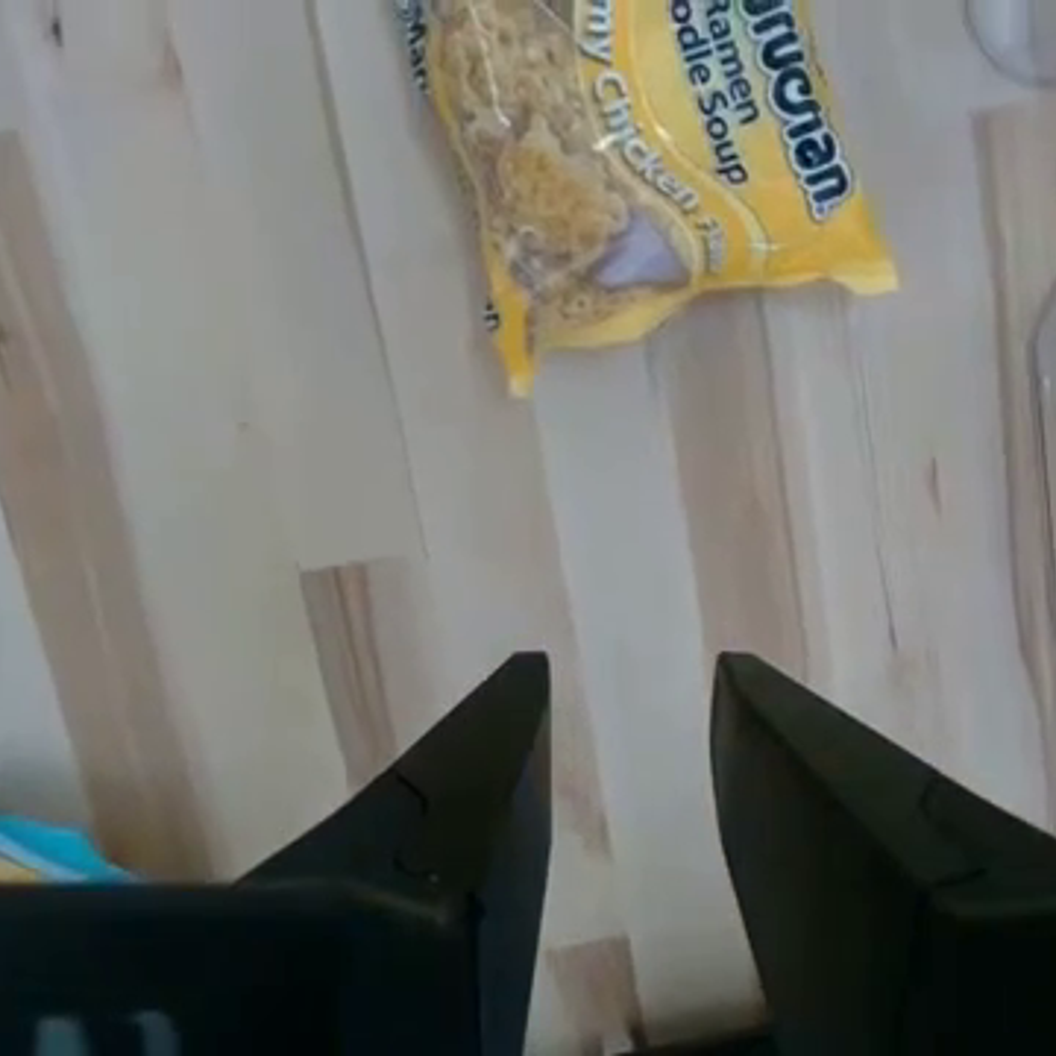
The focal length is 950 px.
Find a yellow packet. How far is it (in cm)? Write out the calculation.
Pixel: (635, 115)
Opposite edges: (471, 195), (829, 92)
Size in pixels = √((829 − 471)² + (195 − 92)²) = 373 px
Actual size ≈ 10.6 cm
Distance = focal length × actual size / size in pixels = 950 × 10.6 / 373 = 27.0 cm
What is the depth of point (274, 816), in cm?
33.5
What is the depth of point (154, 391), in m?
0.304
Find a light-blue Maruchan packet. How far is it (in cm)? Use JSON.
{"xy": [10, 849], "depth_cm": 31.0}
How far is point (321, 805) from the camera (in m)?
0.335
